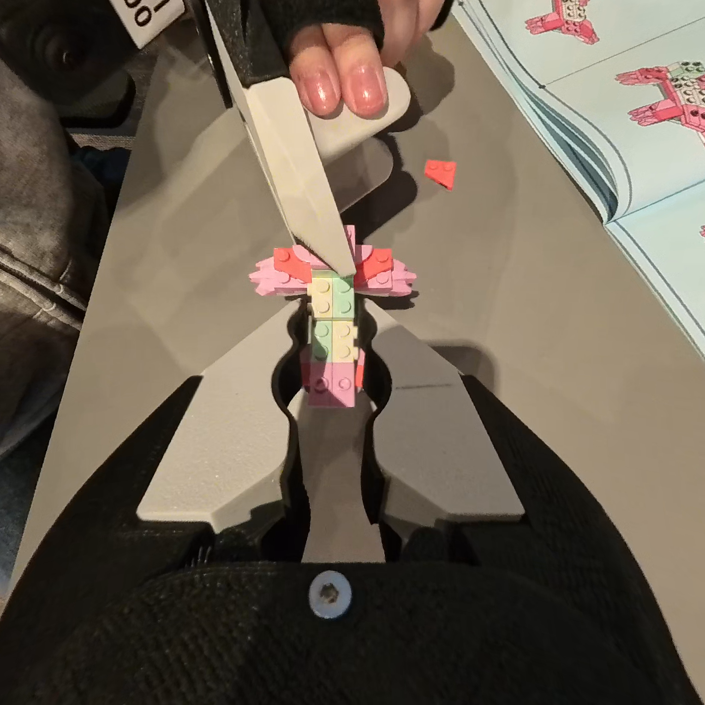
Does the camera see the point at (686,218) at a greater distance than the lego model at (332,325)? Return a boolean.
True
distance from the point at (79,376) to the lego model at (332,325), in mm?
Approximately 162 mm.
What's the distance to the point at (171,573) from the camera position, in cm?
5.6 cm from the camera.
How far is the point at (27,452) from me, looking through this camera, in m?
About 0.303 m.
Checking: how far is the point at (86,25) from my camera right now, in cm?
Somewhere near 14.3 cm.
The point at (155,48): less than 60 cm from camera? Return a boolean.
True
